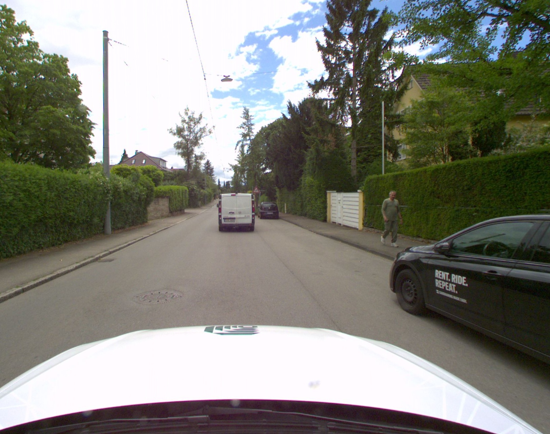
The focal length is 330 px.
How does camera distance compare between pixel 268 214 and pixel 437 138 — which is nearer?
pixel 437 138

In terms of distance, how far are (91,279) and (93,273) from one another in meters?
0.72

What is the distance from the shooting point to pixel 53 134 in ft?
52.2

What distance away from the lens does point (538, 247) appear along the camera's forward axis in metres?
3.31

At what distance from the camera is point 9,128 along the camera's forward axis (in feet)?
45.6

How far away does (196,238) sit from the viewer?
13143mm

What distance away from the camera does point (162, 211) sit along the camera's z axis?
28.9 m

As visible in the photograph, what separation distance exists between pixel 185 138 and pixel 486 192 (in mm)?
51259

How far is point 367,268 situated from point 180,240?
24.0 ft

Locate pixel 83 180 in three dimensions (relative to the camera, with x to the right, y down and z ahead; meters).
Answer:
(-6.98, -1.30, 10.88)

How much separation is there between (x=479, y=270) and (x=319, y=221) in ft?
59.7

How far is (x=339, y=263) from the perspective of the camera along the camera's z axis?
8288 mm

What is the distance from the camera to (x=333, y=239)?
13.6 meters

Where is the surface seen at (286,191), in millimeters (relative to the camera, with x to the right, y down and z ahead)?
(932, -2707, 35091)

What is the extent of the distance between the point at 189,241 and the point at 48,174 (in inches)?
207

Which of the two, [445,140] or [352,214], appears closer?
[445,140]

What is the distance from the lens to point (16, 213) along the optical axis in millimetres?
7357

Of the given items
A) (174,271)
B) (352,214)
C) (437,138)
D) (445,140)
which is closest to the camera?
(174,271)

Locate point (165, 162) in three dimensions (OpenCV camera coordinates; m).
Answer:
(-24.62, -11.99, 68.90)

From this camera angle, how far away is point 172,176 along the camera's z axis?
175 feet

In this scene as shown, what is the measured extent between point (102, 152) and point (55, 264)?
7.67 metres

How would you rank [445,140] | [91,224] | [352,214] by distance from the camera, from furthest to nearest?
[352,214] → [445,140] → [91,224]
